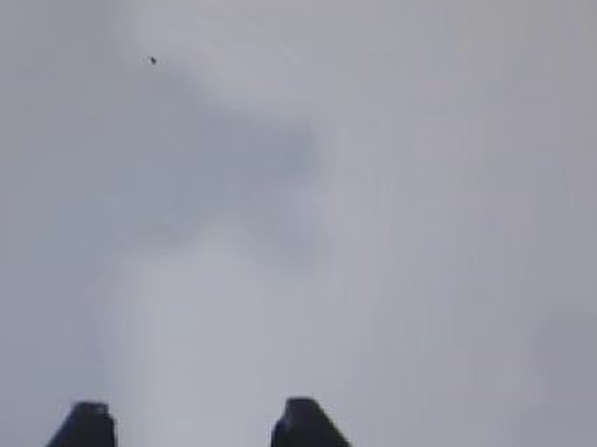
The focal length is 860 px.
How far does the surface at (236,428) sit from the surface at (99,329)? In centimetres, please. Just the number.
6

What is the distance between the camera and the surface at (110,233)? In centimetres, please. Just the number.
30

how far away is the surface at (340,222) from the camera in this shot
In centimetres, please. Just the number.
32

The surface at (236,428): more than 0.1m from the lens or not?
Yes.

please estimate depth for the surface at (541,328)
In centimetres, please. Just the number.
33

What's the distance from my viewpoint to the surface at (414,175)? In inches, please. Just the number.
13

